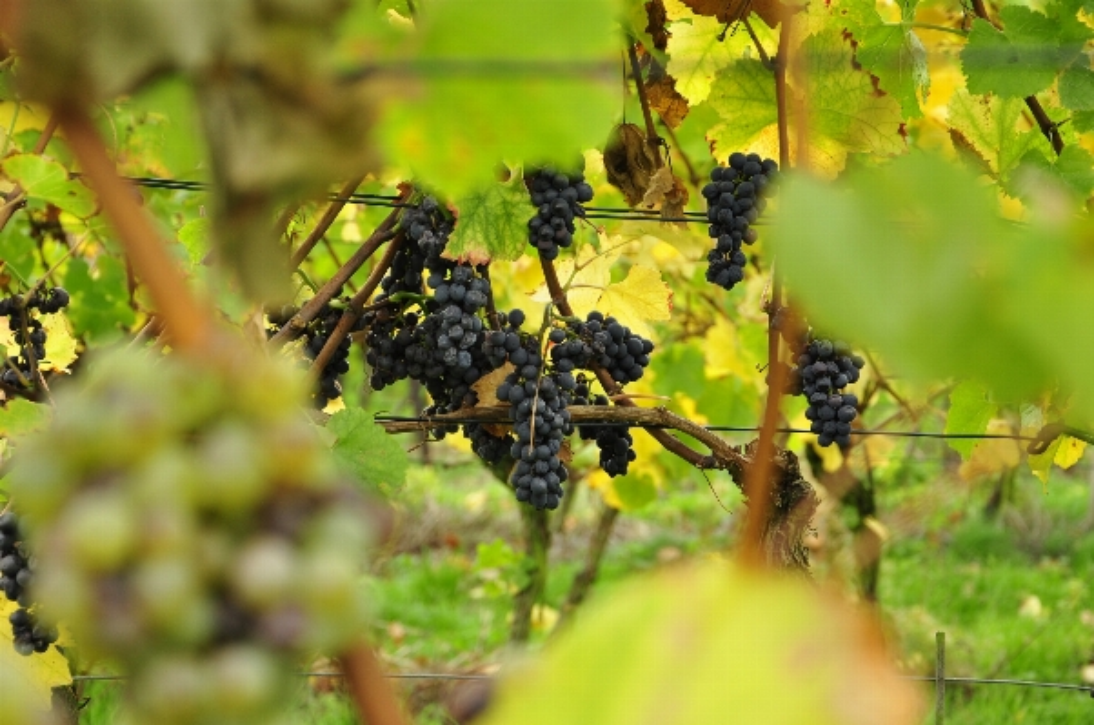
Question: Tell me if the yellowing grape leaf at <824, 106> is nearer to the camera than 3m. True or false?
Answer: true

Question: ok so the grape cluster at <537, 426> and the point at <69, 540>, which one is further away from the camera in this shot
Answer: Between the grape cluster at <537, 426> and the point at <69, 540>, the greater distance from the camera belongs to the grape cluster at <537, 426>.

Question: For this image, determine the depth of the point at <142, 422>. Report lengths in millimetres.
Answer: Relative to the camera, the point at <142, 422> sits at a depth of 715mm.

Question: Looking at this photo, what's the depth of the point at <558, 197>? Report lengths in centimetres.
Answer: Along the camera's viewing axis, the point at <558, 197> is 154.0cm out.

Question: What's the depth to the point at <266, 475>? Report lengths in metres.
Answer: The point at <266, 475> sits 0.714m from the camera.

